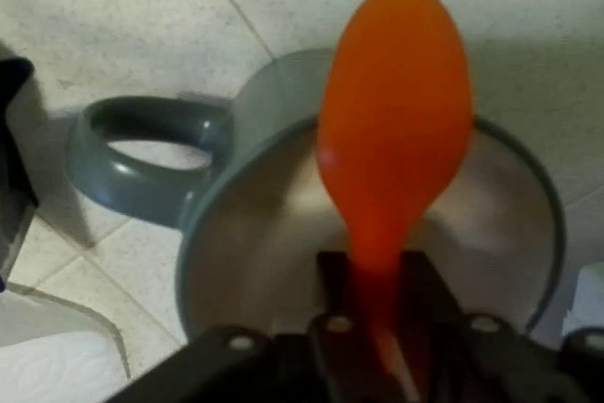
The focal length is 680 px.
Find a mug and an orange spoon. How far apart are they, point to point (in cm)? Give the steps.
Mug: pixel (259, 138), depth ≈ 16.0 cm
Orange spoon: pixel (395, 116), depth ≈ 14.7 cm
Offset across the image ≈ 2.9 cm
Depth offset = 16.0 - 14.7 = 1.3 cm
Total distance = √(offset across the image² + depth offset²) = √(2.9² + 1.3²) = 3.2 cm
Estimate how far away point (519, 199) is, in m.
0.165
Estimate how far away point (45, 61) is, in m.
0.235
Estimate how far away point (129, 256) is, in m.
0.280
